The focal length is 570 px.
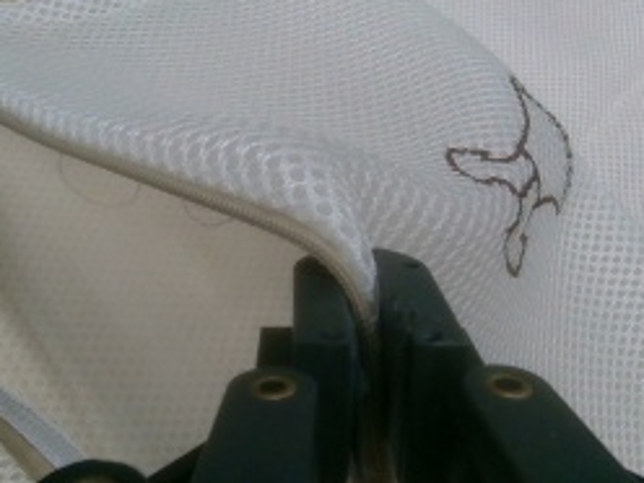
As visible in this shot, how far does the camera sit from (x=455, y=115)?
232 mm

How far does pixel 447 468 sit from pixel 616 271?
18.1 centimetres

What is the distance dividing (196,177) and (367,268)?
3.9 centimetres

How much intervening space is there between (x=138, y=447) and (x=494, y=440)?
0.453ft

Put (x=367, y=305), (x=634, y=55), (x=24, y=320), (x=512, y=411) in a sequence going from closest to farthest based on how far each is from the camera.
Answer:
(x=512, y=411) < (x=367, y=305) < (x=24, y=320) < (x=634, y=55)

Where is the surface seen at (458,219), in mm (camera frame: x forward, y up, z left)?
(198, 8, -47)

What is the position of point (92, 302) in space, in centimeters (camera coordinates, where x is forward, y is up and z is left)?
(18.4, -2.0, 7.7)

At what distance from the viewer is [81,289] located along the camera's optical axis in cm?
18.5

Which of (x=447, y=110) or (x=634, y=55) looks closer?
(x=447, y=110)

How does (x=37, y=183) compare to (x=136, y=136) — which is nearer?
(x=136, y=136)

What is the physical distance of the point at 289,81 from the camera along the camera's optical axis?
0.239 meters

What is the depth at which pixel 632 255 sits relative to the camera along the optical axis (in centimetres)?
22.9

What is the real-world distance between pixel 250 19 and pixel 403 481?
21.9 cm

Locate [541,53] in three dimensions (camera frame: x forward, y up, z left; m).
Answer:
(0.299, 0.098, -0.114)

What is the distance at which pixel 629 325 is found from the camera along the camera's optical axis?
8.65 inches

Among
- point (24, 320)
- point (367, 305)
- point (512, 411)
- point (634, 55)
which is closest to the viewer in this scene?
point (512, 411)

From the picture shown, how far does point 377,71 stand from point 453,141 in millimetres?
46

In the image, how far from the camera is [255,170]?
104 mm

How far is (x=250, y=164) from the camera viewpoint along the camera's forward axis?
106 millimetres

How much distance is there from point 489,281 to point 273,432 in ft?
0.510

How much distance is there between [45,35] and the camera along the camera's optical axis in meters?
0.213

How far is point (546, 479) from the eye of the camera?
5.5 centimetres
